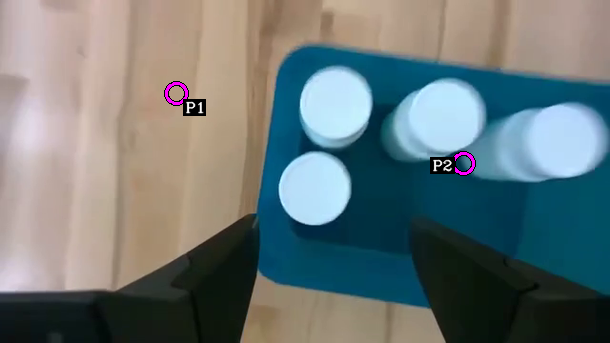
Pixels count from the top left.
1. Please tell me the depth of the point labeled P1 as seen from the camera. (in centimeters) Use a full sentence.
The distance from the camera to the point labeled P1 comes out to 25.7 cm.
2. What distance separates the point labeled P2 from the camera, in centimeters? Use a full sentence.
The depth of the point labeled P2 is 23.5 cm.
